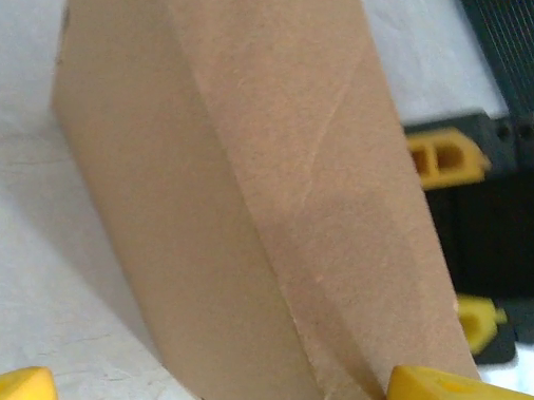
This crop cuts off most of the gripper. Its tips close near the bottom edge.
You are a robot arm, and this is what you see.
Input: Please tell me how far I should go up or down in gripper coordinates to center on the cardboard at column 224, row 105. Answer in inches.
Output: 2.3 inches up.
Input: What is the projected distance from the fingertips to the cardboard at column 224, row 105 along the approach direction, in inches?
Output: Approx. 0.7 inches.
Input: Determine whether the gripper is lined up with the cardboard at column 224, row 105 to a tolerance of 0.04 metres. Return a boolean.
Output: False
